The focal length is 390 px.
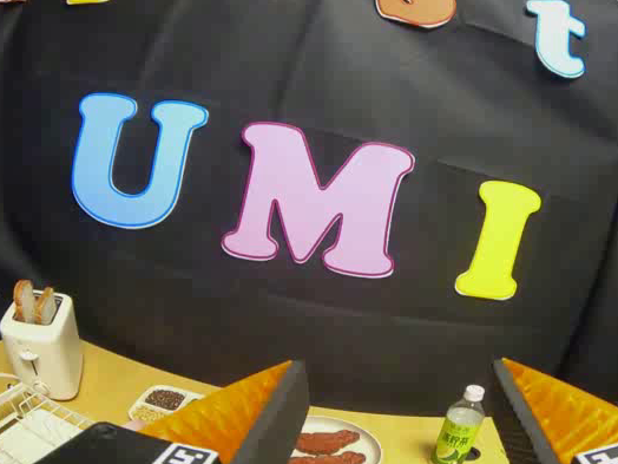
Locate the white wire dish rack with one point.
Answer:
(4, 423)

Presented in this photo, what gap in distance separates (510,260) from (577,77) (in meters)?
0.576

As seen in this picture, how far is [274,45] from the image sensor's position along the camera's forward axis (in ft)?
2.390

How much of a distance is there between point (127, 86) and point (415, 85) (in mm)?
637

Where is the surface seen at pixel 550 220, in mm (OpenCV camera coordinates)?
(553, -26, 770)

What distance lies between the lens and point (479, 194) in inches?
30.07

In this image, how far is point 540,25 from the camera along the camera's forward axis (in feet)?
2.341

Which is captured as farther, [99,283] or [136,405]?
[99,283]

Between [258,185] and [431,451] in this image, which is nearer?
[431,451]

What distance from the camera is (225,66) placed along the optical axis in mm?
734

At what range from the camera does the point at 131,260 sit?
2.573 feet

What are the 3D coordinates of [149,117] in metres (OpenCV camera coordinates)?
(-0.355, -0.264, 0.746)

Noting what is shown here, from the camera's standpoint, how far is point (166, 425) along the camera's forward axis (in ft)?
0.318

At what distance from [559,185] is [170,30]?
3.281 ft

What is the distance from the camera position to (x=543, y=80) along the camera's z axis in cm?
73.3

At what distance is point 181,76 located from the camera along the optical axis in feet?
2.414

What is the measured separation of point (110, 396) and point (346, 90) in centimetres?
84.5
